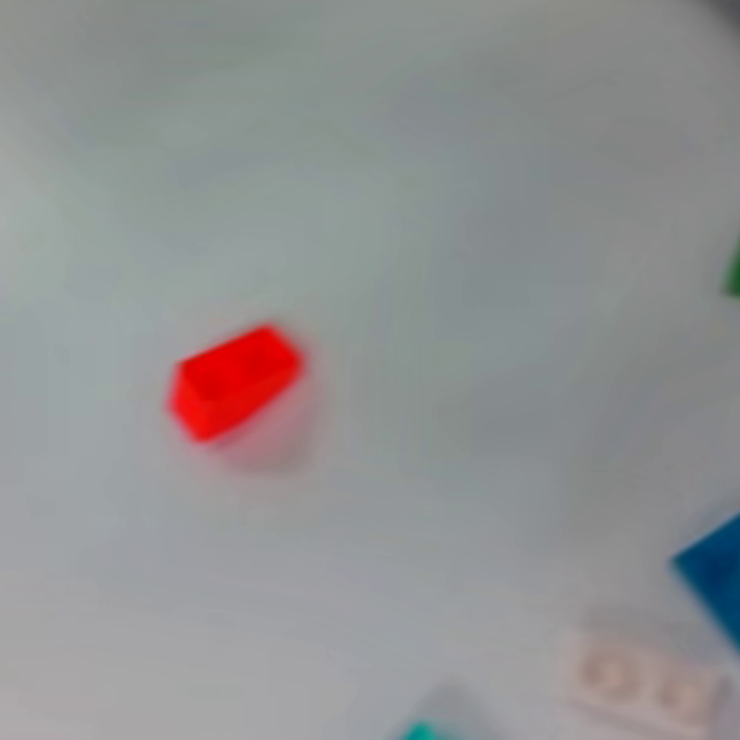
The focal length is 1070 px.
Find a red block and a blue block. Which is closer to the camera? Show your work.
Red block: at (222, 385), depth ≈ 28.3 cm
Blue block: at (730, 567), depth ≈ 24.6 cm
Compare the depths: 24.6 < 28.3
Closer: blue block
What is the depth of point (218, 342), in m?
0.310
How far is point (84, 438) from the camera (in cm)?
31.1
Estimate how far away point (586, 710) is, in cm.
24.5
